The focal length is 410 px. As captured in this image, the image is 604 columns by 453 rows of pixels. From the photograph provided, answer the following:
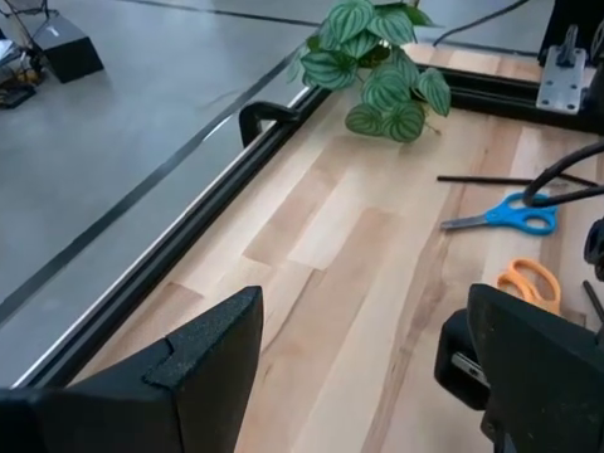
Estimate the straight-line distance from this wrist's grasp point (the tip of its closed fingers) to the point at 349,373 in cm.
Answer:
22.4

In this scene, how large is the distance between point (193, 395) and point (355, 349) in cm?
27.6

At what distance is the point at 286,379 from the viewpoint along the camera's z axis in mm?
315

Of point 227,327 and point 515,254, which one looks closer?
point 227,327

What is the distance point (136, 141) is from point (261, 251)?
200.0 centimetres

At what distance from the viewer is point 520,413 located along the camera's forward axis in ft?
0.260

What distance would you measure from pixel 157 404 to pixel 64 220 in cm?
201.2

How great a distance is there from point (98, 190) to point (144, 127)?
0.502m

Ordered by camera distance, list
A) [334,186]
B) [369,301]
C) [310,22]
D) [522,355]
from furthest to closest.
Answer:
[310,22] → [334,186] → [369,301] → [522,355]

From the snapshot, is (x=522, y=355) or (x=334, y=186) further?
(x=334, y=186)

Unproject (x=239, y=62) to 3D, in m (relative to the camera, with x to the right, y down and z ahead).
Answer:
(-0.402, -1.069, 2.692)

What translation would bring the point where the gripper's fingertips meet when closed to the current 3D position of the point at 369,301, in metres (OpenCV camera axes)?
(0.042, 0.046, 0.246)

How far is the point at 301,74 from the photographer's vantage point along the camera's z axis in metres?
0.513

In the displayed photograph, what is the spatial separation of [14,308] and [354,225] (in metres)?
1.556

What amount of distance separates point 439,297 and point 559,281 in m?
0.110

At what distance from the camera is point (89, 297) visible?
1.497m

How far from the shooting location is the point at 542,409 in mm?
72

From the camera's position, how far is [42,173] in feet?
6.785

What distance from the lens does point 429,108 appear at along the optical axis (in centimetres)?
55.2

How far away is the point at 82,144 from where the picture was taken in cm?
221.0

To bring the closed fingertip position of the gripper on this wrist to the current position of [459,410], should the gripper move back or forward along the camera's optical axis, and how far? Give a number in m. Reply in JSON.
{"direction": "forward", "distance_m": 0.175}

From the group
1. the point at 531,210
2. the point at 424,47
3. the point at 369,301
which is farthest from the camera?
the point at 424,47

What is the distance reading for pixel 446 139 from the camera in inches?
19.82

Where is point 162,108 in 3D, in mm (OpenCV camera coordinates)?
(-786, -668, 2375)

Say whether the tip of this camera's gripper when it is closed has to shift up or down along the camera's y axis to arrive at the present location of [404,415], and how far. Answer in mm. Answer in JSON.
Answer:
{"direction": "down", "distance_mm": 115}

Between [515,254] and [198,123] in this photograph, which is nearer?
[515,254]

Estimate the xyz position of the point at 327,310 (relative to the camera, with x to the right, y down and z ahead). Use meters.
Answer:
(0.023, 0.073, 0.353)
